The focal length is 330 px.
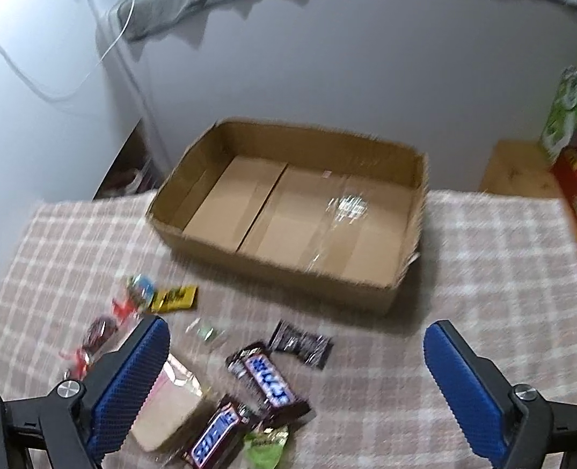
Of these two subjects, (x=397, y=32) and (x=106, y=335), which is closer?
(x=106, y=335)

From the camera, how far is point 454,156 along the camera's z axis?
79.9 cm

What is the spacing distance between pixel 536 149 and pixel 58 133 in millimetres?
1147

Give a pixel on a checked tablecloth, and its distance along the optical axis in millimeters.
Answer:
[479,265], 296 millimeters

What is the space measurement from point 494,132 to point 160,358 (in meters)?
0.892

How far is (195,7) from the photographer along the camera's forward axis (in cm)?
54.7

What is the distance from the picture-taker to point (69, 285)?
35.9cm

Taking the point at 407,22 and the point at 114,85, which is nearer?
the point at 407,22

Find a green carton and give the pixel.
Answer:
(574, 104)

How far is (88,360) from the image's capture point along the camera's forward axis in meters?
0.280

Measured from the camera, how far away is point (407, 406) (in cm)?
23.5

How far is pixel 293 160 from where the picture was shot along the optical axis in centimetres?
39.8

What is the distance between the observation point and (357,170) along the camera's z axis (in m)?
0.370

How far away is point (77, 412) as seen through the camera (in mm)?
61

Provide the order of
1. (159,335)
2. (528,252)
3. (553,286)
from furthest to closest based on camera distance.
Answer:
1. (528,252)
2. (553,286)
3. (159,335)

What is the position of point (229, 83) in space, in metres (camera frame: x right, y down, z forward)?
(-0.138, -0.354, 0.712)

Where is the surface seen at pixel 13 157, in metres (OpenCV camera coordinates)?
(-0.481, -0.131, 0.416)

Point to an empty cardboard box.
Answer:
[292,211]

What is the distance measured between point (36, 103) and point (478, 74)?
3.024 feet

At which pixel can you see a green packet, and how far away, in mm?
(268, 451), 214 mm

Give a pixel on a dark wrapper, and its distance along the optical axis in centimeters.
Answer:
(300, 344), 27.5 centimeters

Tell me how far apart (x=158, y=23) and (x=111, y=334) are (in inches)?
25.33
